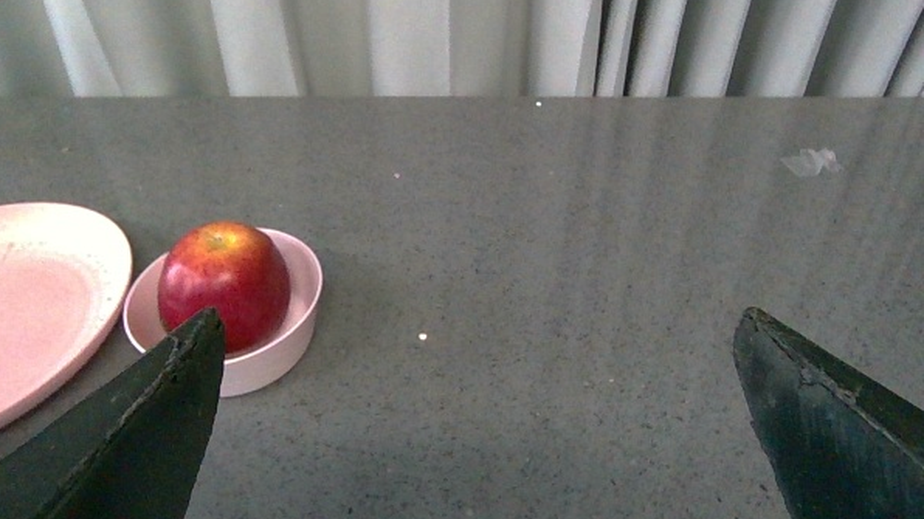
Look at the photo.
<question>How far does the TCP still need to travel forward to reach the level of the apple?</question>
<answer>~20.9 centimeters</answer>
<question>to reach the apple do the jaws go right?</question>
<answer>no</answer>
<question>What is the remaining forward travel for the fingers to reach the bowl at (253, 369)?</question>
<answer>~18.1 centimeters</answer>
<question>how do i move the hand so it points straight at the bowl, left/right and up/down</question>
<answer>left: 11.0 centimeters / down: 20.2 centimeters</answer>
